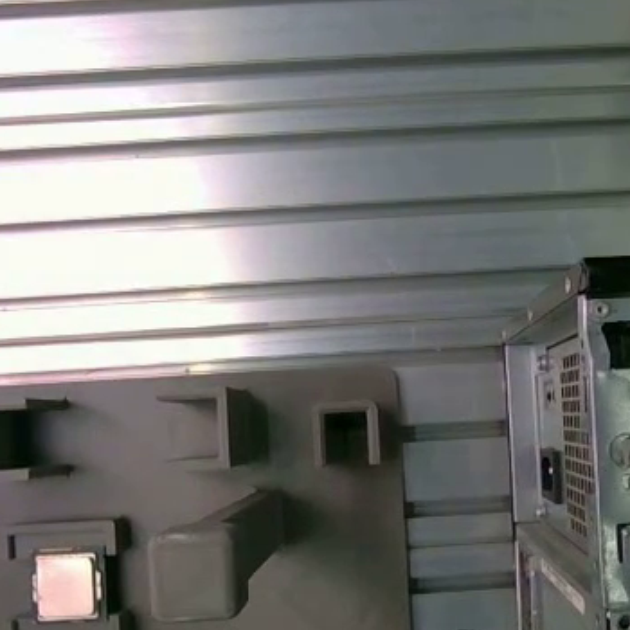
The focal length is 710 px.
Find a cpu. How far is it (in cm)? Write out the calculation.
Position in the image: (67, 584)
Edge pixels: (67, 551), (67, 620)
Apparent size = 620 − 551 = 69 px
Actual size ≈ 3.4 cm
Depth = focal length × actual size / apparent size = 710 × 3.4 / 69 = 35.0 cm
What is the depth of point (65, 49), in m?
0.383
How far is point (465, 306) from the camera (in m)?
0.382
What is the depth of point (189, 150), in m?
0.382
